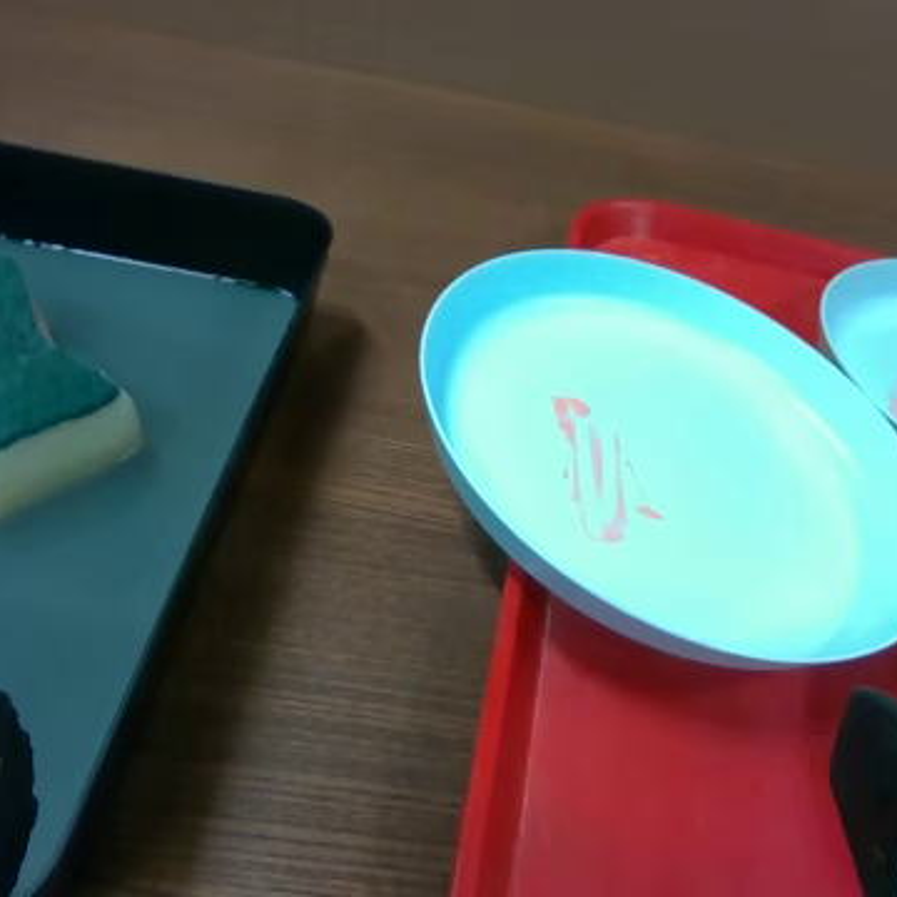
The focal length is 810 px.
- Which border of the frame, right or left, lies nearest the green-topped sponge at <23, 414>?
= left
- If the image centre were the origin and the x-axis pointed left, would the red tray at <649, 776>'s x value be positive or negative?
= negative
